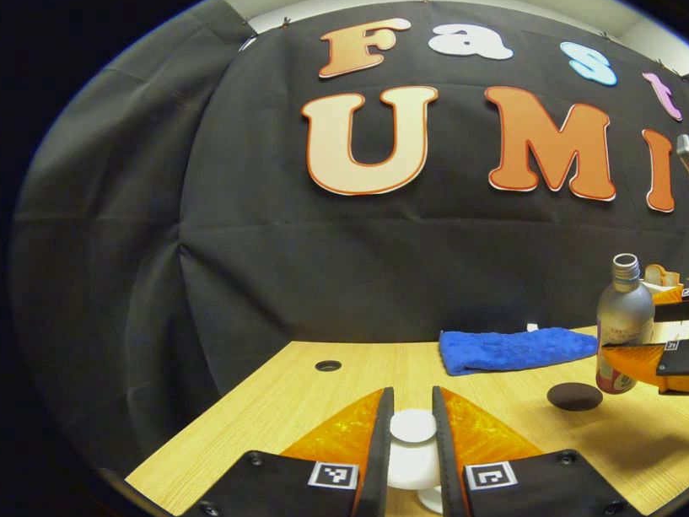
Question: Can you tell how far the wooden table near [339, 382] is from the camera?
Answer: 17.7 inches

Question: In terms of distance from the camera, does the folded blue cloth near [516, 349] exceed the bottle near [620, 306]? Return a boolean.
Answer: True

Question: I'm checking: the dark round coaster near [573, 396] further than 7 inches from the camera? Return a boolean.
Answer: True

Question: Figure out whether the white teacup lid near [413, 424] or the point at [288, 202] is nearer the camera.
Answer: The white teacup lid near [413, 424]

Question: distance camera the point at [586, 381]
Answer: 10.4 inches

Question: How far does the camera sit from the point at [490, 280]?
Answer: 21.3 inches

